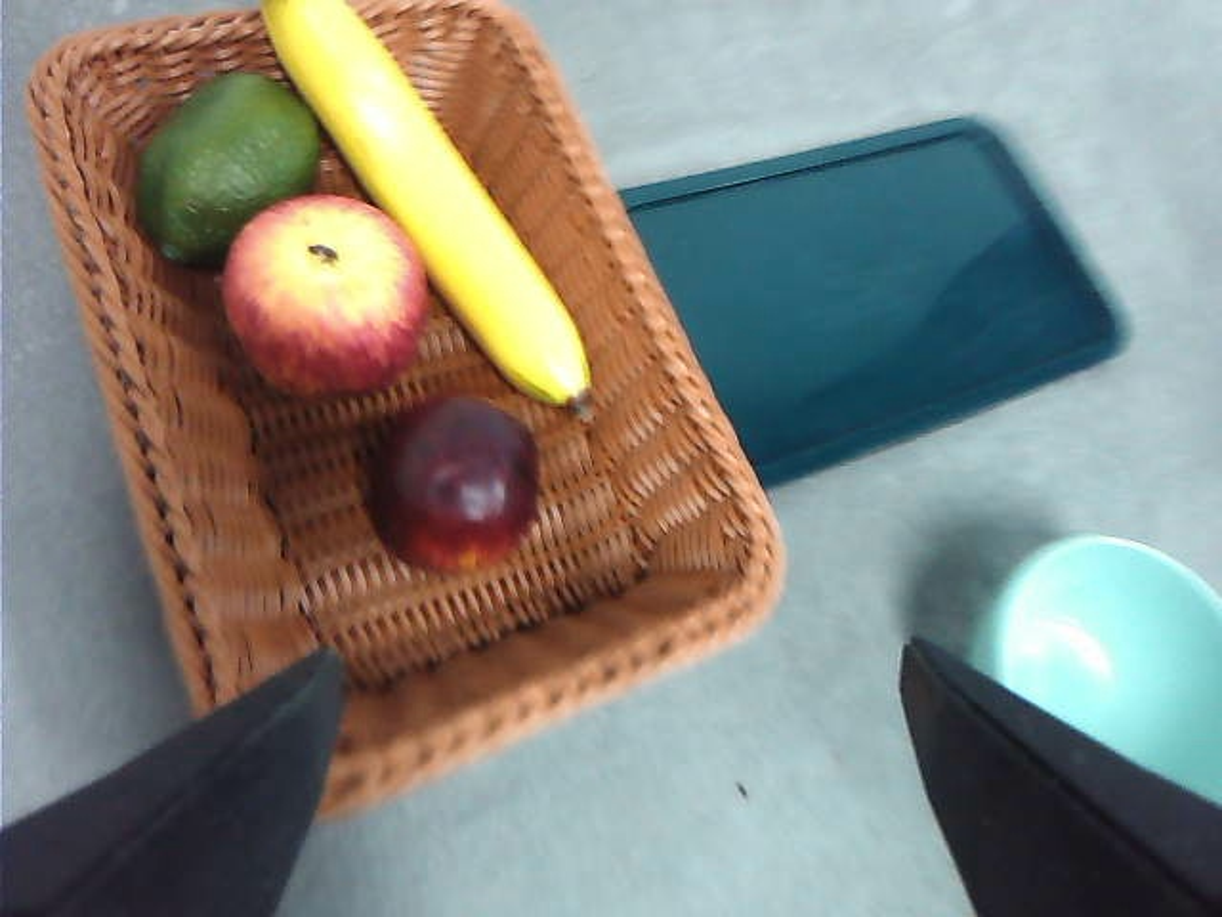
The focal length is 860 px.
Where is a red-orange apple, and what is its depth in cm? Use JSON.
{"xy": [327, 291], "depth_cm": 29.0}
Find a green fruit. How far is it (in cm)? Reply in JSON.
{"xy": [226, 161], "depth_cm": 31.3}
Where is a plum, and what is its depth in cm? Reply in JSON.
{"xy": [455, 484], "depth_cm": 28.4}
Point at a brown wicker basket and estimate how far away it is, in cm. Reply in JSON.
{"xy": [115, 383], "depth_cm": 28.0}
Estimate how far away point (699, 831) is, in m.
0.331
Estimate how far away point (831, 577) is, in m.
0.383
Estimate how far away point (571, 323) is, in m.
0.341
